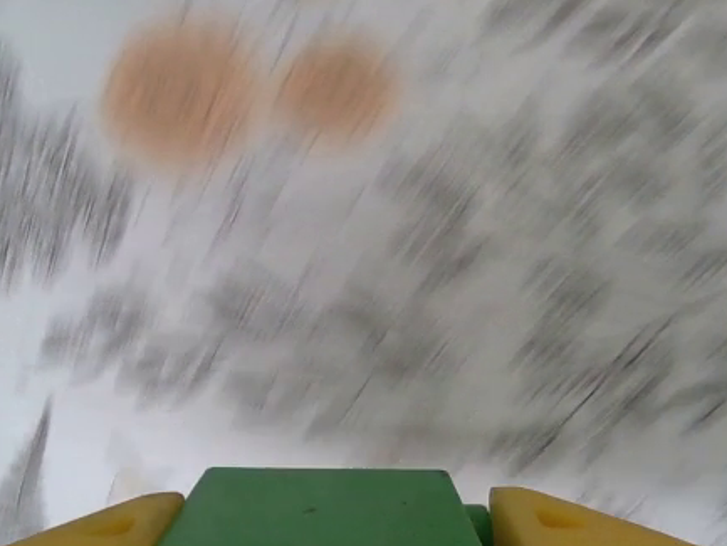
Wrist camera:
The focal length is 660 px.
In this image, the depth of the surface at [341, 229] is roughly 166 mm.
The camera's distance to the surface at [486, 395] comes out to 160 mm.
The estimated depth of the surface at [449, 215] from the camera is 165 mm.
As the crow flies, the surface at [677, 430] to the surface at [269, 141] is 122 mm.
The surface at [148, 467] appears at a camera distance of 160 mm.
